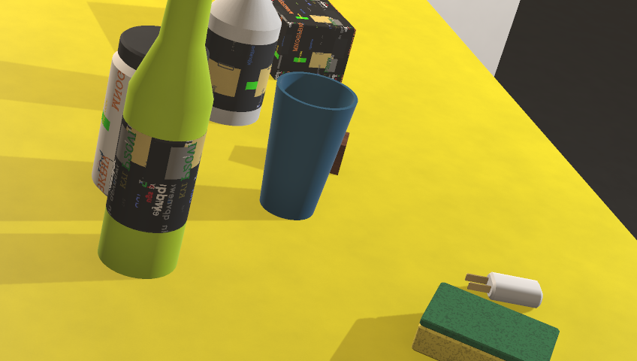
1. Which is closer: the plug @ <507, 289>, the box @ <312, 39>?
The plug.
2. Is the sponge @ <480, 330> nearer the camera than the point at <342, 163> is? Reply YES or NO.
YES.
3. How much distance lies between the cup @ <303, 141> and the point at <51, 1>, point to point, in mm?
Somewhere around 458 mm.
